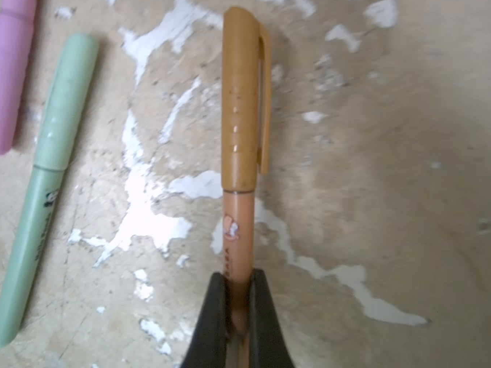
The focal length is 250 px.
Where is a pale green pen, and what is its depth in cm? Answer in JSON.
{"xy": [70, 82], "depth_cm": 10.7}
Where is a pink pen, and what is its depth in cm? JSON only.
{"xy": [7, 64], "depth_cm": 10.7}
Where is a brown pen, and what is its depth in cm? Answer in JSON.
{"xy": [252, 50], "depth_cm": 8.0}
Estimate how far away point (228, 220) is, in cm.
8.5
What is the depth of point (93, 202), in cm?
11.8
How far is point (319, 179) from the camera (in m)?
0.120
